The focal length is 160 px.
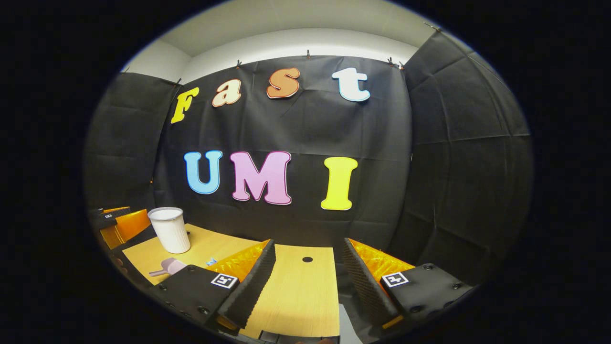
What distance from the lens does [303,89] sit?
79.5 centimetres

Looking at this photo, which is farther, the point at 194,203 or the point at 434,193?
the point at 194,203

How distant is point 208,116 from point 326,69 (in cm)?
88.2

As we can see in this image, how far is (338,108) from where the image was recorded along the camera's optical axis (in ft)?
2.547

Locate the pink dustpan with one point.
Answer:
[167, 267]

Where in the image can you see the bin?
[169, 229]

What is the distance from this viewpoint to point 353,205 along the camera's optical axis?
2.614 ft

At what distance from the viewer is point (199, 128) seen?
2.777ft

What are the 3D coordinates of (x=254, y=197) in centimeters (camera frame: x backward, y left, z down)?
(-84.3, 30.3, 14.3)

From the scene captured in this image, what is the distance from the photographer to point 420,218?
0.618 metres

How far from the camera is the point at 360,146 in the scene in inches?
30.76

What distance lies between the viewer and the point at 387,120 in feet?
2.455

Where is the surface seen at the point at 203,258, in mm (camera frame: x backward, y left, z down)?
(-540, 527, 482)

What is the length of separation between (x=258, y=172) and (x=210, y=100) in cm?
75.5

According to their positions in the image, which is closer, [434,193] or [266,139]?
[434,193]

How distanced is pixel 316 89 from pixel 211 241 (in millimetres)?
1253

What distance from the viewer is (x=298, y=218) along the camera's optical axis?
831 millimetres

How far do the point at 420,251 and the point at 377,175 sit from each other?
0.551m

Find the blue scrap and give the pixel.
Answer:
(211, 262)
